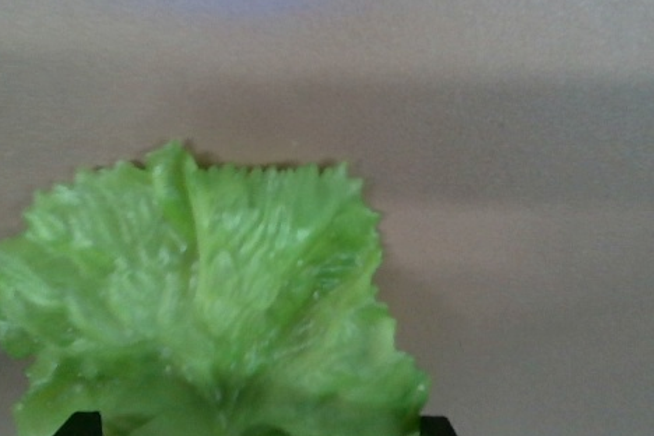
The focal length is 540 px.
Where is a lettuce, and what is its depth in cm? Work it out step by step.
Position in the image: (193, 302)
Opposite edges: (17, 421), (384, 308)
Size in the image = √((384 - 17)² + (421 - 308)²) = 384 px
Real size ≈ 10.6 cm
Depth = focal length · real size / size in the image = 540 · 10.6 / 384 = 14.9 cm
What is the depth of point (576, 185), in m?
0.15
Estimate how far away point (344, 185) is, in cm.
13.7
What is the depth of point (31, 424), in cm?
14.7
